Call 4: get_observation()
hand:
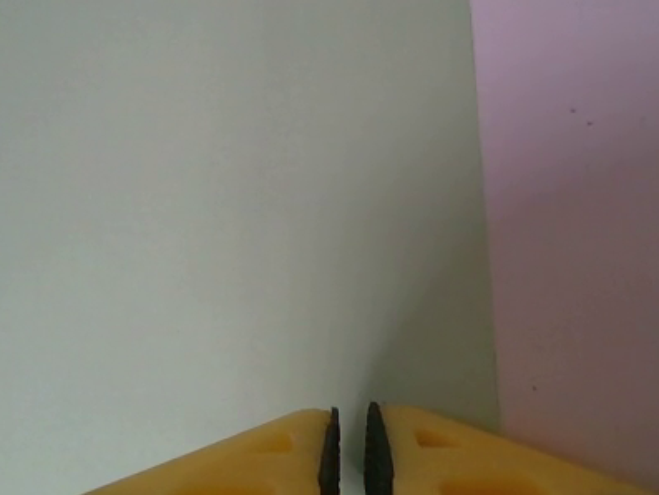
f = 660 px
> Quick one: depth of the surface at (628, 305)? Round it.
About 0.08 metres.
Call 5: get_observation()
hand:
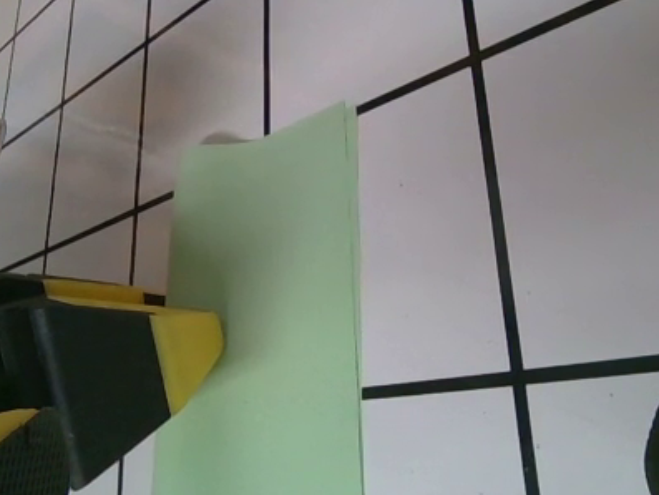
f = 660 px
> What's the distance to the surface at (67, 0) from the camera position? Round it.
That's 0.46 metres.
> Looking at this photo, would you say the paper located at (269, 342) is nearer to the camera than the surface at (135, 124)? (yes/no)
Yes.
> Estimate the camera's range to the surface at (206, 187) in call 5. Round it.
0.30 metres or so.
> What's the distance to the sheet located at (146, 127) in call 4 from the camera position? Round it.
Roughly 0.12 metres.
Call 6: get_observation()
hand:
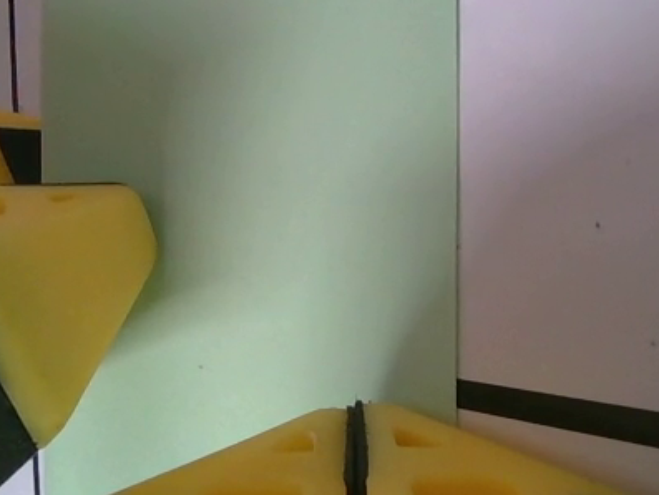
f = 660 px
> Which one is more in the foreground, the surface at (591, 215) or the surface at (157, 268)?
Pretty sure it's the surface at (591, 215).
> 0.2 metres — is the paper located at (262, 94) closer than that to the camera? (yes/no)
Yes.
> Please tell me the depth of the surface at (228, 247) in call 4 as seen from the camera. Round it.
The camera is 0.11 metres from the surface at (228, 247) in call 4.
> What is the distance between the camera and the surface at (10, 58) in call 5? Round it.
About 0.51 metres.
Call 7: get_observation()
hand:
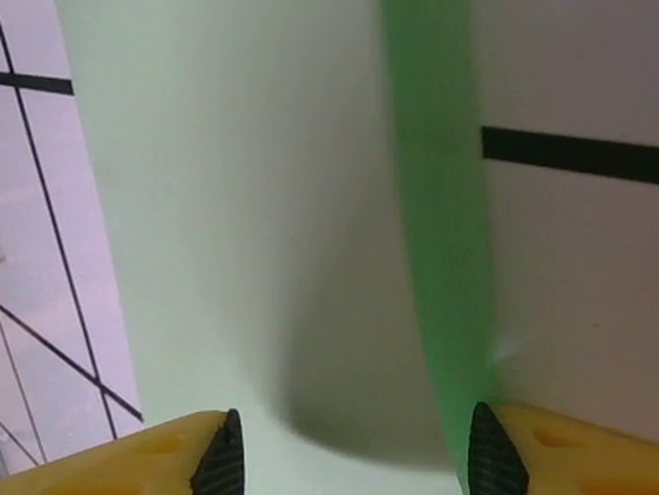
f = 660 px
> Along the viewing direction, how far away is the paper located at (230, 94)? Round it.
Maybe 0.11 metres.
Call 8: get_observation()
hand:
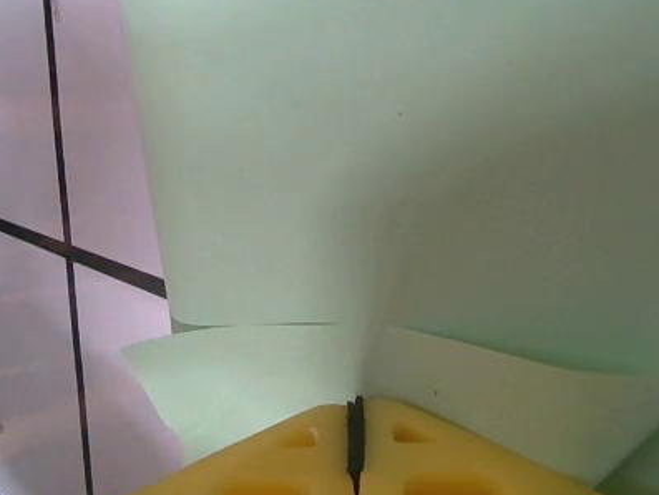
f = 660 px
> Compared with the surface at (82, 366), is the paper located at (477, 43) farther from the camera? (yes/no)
No.
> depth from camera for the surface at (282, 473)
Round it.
Around 0.07 metres.
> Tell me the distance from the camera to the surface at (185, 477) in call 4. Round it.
The camera is 0.07 metres from the surface at (185, 477) in call 4.
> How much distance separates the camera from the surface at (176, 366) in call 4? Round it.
About 0.12 metres from the camera.
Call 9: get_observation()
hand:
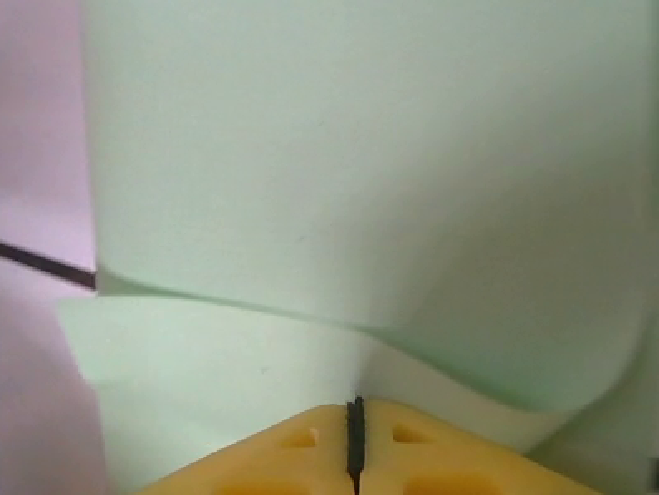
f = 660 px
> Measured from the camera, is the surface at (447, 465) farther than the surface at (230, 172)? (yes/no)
No.
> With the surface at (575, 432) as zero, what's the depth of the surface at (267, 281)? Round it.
The surface at (267, 281) sits 0.03 metres further back.
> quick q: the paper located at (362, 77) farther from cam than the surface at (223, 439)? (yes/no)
No.
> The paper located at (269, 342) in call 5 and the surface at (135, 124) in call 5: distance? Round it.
Best guess: 0.17 metres.
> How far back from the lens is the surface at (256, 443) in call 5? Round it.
0.25 metres.
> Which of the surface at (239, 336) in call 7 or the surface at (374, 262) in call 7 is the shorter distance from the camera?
The surface at (374, 262) in call 7 is nearer the lens.
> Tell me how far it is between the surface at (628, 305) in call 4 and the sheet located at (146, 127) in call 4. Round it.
0.09 metres
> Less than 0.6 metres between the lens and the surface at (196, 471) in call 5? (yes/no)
Yes.
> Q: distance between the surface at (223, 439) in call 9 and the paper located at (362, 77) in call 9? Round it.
Somewhere around 0.07 metres.
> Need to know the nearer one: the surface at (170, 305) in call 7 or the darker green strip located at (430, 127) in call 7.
The darker green strip located at (430, 127) in call 7 is the nearer one.
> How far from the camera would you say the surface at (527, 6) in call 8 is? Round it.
The surface at (527, 6) in call 8 sits about 0.07 metres away.
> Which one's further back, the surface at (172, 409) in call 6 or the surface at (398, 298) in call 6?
The surface at (172, 409) in call 6 is the farther one.
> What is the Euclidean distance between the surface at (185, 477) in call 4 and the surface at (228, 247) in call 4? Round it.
Roughly 0.04 metres in a straight line.
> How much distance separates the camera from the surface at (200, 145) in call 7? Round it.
0.12 metres or so.
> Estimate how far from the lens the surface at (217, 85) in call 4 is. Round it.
Maybe 0.11 metres.
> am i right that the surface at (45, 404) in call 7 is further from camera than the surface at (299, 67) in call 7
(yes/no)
Yes.
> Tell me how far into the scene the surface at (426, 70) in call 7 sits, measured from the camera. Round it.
0.08 metres or so.
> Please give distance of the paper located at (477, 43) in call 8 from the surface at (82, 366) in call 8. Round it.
Straight line: 0.13 metres.
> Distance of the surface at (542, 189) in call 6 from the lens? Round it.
Roughly 0.08 metres.
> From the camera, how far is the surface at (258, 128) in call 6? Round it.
It's about 0.11 metres away.
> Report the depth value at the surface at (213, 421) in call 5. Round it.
About 0.26 metres.
